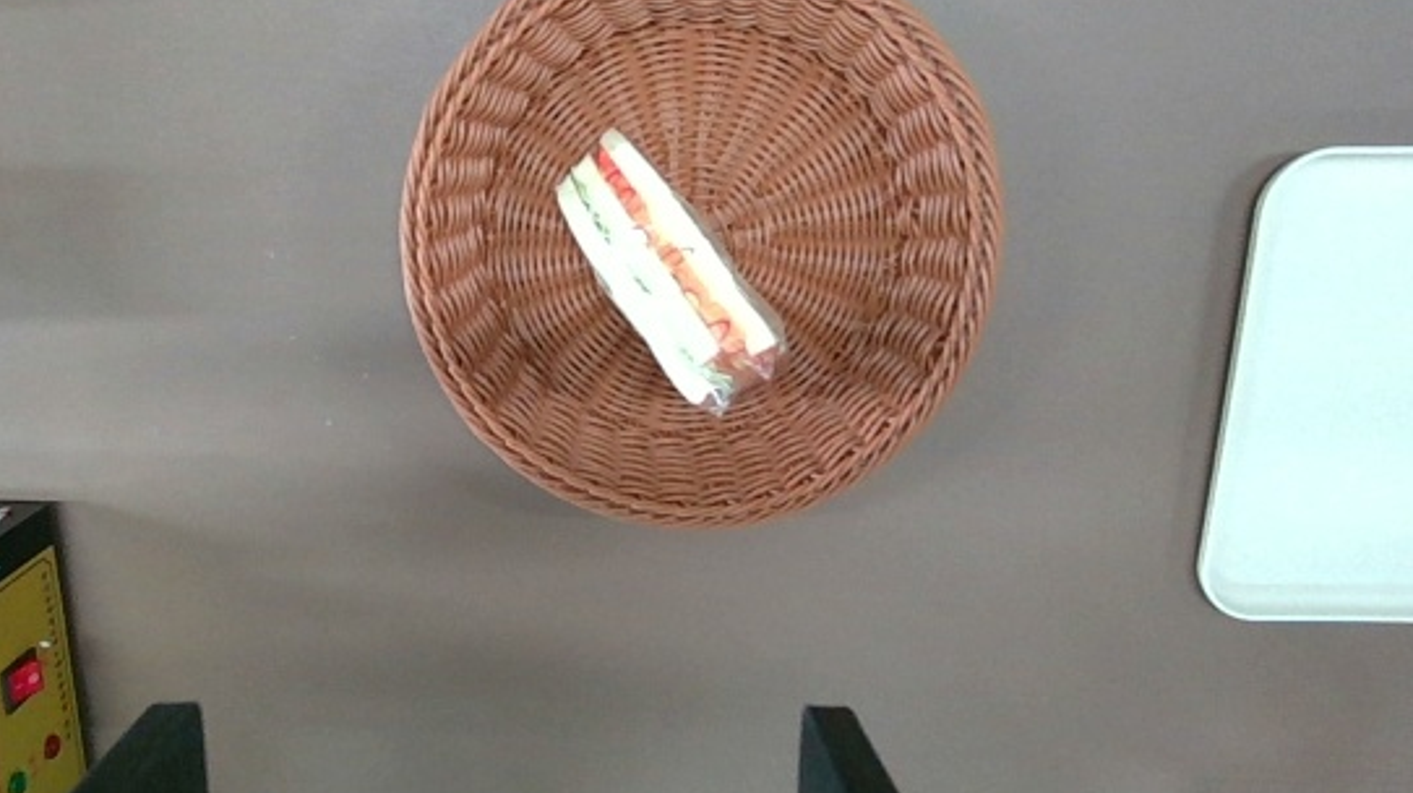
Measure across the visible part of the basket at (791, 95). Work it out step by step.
Actual span: about 29.0 cm
Edges: (402, 226), (999, 226)
Span in the image = 999 - 402 = 597 px
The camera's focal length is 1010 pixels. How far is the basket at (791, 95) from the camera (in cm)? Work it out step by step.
Distance from the camera = focal length * actual span / span in the image = 1010 * 29.0 / 597 = 49.1 cm
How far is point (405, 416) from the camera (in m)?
0.584
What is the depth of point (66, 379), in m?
0.588
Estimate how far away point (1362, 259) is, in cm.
53.5
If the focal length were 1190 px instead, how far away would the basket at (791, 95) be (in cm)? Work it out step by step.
Distance from the camera = focal length * actual span / span in the image = 1190 * 29.0 / 597 = 57.8 cm
